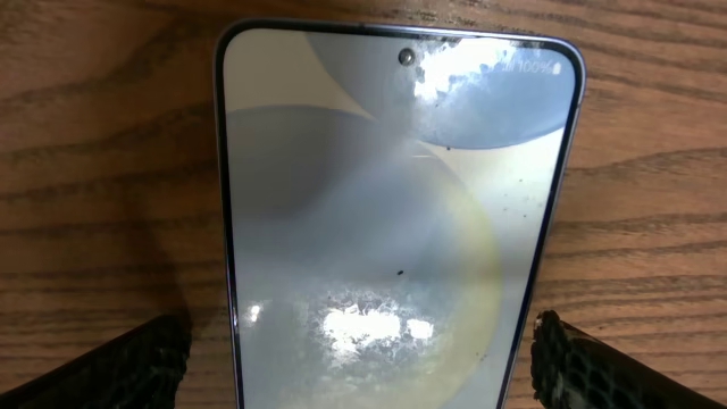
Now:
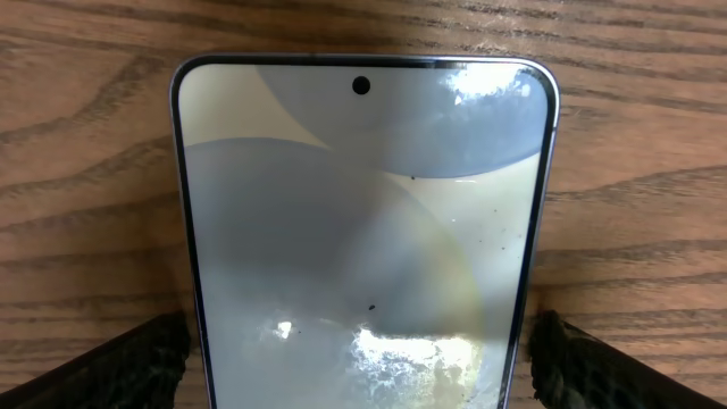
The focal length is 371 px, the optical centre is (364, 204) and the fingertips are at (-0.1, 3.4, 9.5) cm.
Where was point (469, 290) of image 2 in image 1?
[491, 256]
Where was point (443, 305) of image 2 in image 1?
[466, 270]
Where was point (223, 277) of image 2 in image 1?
[256, 246]
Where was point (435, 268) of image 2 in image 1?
[462, 235]
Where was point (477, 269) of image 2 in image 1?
[500, 235]
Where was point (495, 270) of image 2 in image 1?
[516, 236]
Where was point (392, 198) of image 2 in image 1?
[428, 167]
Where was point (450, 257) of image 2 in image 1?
[476, 224]
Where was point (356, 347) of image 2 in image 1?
[383, 311]
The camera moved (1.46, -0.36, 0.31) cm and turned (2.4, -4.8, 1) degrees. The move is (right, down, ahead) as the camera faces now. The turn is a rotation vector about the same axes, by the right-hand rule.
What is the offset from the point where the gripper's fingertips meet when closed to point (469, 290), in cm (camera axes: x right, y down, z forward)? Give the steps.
In image 1: (491, 256)
Lens distortion: small
Without the rotation = (491, 256) rotated by (-2.4, 4.8, -1) degrees = (529, 271)
Shift in x = 529 - 469 = 60 px
Pixels from centre = 529 - 364 = 165 px
Depth = (focal length * move right - pixels from centre * move ahead) / shift = (371 * 1.46 - 165 * 0.31) / 60 = (541.66 - 51.15) / 60 = 490.51 / 60 = 8.2 cm
Right of the camera = (x - centre x) * depth / focal length = (469 - 364) * 8.2 / 371 = 2.3 cm
Down from the camera = (y - centre y) * depth / focal length = (290 - 204) * 8.2 / 371 = 1.9 cm
From the fingertips = (right, down, depth) - fingertips = (2.3, 1.9, 8.2) - (-0.1, 3.4, 9.5) = (2.4, -1.5, -1.3) cm
Is that point where the fingertips would close? no
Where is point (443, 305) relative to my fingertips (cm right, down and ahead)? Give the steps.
In image 1: (466, 270)
Lens distortion: small
Without the rotation = (466, 270) rotated by (-2.4, 4.8, -1) degrees = (503, 286)
Shift in x = 503 - 443 = 60 px
Pixels from centre = 503 - 364 = 139 px
Depth = (focal length * move right - pixels from centre * move ahead) / shift = (371 * 1.46 - 139 * 0.31) / 60 = (541.66 - 43.09) / 60 = 498.57 / 60 = 8.3 cm
Right of the camera = (x - centre x) * depth / focal length = (443 - 364) * 8.3 / 371 = 1.8 cm
Down from the camera = (y - centre y) * depth / focal length = (305 - 204) * 8.3 / 371 = 2.3 cm
From the fingertips = (right, down, depth) - fingertips = (1.8, 2.3, 8.3) - (-0.1, 3.4, 9.5) = (1.9, -1.1, -1.2) cm
Is that point where the fingertips would close? maybe
